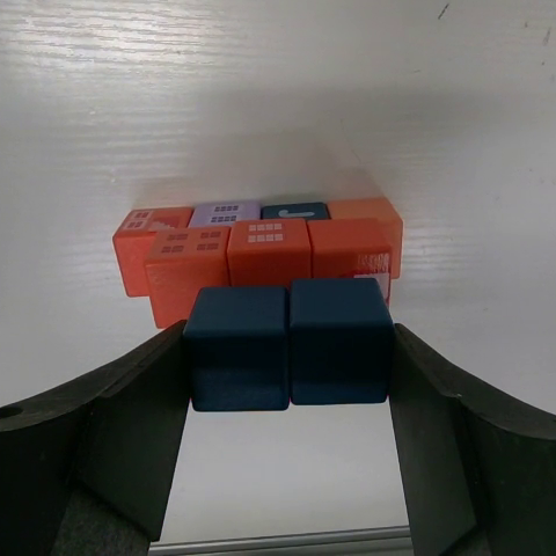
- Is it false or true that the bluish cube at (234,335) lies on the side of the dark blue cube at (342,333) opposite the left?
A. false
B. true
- A. false
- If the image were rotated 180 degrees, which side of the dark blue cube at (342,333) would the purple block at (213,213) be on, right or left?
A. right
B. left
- A. right
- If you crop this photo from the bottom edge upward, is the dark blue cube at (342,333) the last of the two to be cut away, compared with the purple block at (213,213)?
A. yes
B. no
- B. no
